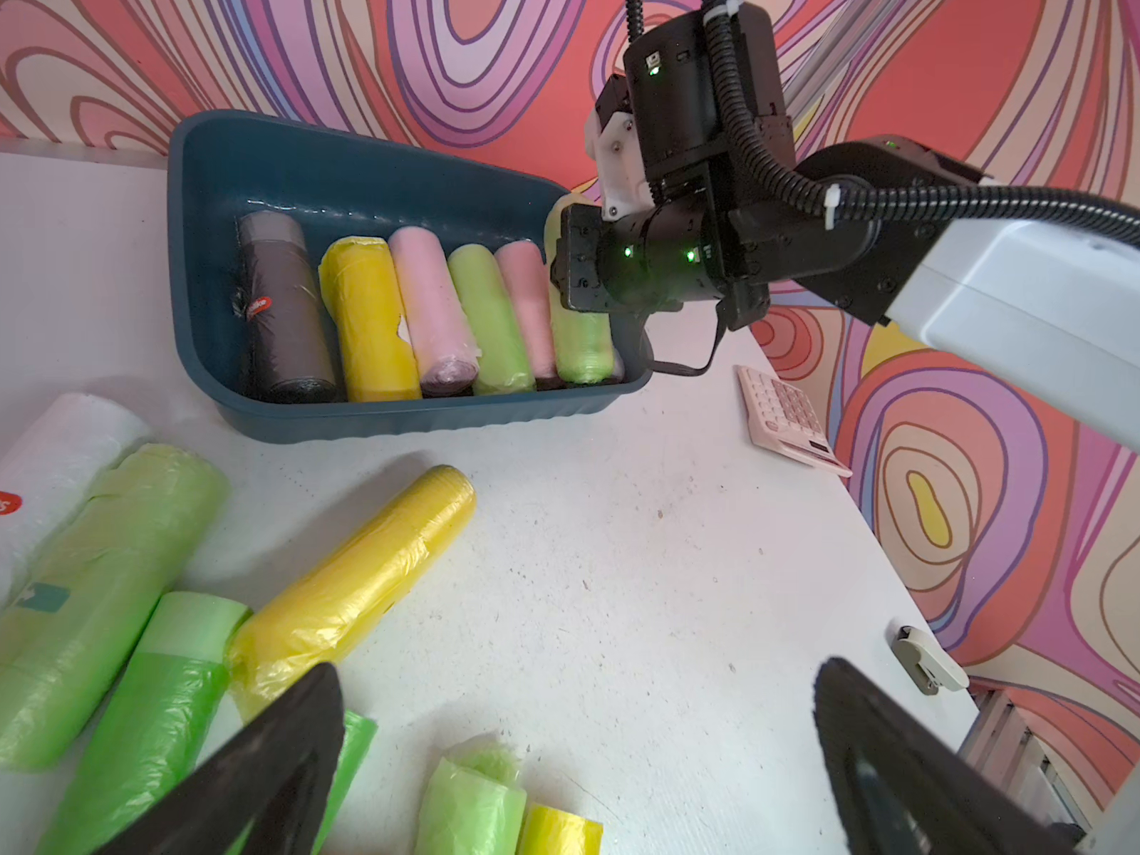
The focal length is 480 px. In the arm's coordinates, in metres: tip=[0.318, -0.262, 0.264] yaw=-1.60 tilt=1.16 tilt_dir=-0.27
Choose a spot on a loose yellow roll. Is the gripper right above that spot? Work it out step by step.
Loose yellow roll: at (360, 586)
Going straight down, the gripper lands at: (365, 755)
Offset right in the image ≈ -0.028 m
Offset up in the image ≈ 0.071 m
Image right, in the arm's axes = (cos(yaw), sin(yaw)) = (cos(-1.60), sin(-1.60)) = (-0.029, -1.000)
Image up, in the arm's axes = (-sin(yaw), cos(yaw)) = (1.000, -0.029)
Move = offset right × image right + offset up × image up = -0.028 × (-0.029, -1.000) + 0.071 × (1.000, -0.029) = (0.072, 0.026) m
New position = tip + move = (0.318, -0.262) + (0.072, 0.026) = (0.390, -0.236) m
Length of the move = √(0.072² + 0.026²) = 0.077 m
Lined up (within 0.02 m)? 0.077 ≥ 0.02, so no
